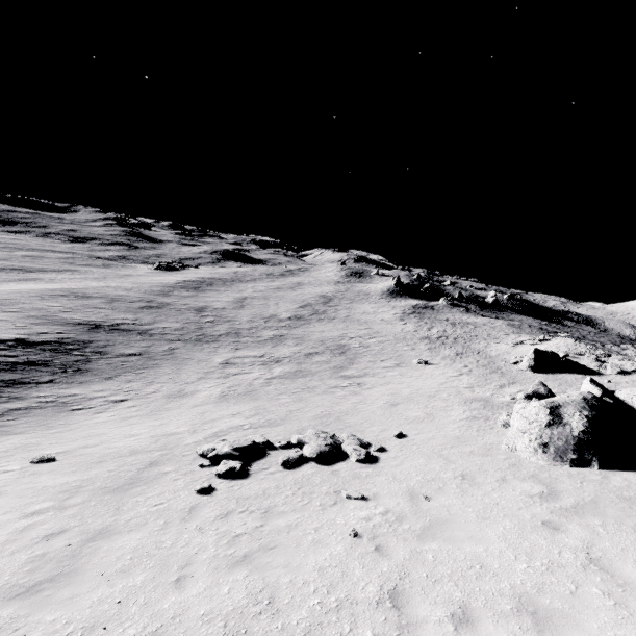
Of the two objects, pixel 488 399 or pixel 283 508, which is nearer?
pixel 283 508

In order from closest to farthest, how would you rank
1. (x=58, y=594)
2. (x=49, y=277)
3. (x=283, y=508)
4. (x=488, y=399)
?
1. (x=58, y=594)
2. (x=283, y=508)
3. (x=488, y=399)
4. (x=49, y=277)

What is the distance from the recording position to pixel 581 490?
945 cm

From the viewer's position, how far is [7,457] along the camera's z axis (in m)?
13.5

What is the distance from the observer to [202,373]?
2847 centimetres

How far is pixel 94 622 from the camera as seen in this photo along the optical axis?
5831 mm

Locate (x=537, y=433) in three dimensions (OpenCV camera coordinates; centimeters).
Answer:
(796, 421, 1197)

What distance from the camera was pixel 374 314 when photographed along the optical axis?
62388 mm

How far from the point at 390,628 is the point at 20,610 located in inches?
266

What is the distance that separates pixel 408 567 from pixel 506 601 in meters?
1.74

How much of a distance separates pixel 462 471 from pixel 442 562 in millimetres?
4919

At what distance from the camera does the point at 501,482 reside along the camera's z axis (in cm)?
1020

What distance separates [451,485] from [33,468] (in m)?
14.9

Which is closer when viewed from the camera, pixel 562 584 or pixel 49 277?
pixel 562 584

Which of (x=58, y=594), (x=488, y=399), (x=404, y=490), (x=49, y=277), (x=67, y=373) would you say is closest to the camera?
(x=58, y=594)

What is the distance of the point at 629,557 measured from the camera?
262 inches

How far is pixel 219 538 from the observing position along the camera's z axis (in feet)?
26.4

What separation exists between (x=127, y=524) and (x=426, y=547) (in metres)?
7.62

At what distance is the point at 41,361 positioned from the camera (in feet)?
81.2

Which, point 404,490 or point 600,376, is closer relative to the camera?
point 404,490

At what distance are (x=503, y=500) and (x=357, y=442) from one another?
18.8 ft

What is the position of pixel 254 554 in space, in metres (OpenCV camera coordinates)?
(-1.41, 5.28, 7.39)

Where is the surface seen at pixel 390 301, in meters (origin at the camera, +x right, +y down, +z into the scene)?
(17.25, -3.74, 78.58)
